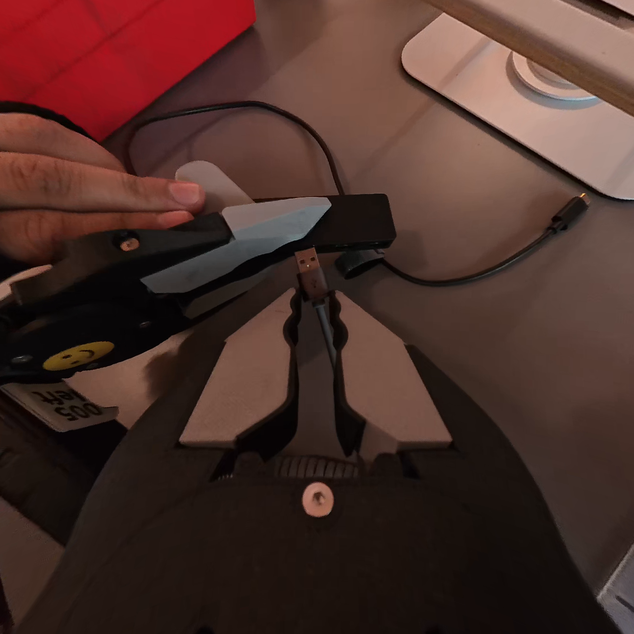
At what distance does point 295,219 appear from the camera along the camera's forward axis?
0.439ft

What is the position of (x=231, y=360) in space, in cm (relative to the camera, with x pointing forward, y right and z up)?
(8.7, -2.8, -1.4)

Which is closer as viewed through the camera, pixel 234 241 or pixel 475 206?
pixel 234 241

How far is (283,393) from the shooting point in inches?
2.98

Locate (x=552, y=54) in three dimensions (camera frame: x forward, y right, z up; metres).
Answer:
(0.121, 0.107, 0.119)

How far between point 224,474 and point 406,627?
4.2 centimetres

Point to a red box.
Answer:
(103, 51)

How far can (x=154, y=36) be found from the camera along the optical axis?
214 mm

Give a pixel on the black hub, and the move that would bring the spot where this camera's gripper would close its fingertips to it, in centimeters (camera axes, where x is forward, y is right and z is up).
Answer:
[360, 219], offset (0.2, 2.6, 4.2)

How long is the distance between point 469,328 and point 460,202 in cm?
9.5

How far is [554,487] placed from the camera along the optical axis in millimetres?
148

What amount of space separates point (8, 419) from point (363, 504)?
0.417 feet

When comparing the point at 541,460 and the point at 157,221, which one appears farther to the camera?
the point at 541,460

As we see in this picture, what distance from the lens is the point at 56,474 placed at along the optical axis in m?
0.09

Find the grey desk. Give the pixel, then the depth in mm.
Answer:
[480,343], 171 mm

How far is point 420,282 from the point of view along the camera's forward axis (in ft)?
0.60

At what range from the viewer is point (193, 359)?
18.7 cm

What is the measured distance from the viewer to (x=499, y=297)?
17.8 centimetres

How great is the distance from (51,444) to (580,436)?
0.26 metres

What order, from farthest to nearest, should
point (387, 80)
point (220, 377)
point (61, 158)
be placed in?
point (387, 80) → point (61, 158) → point (220, 377)

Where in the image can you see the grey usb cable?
[326, 336]
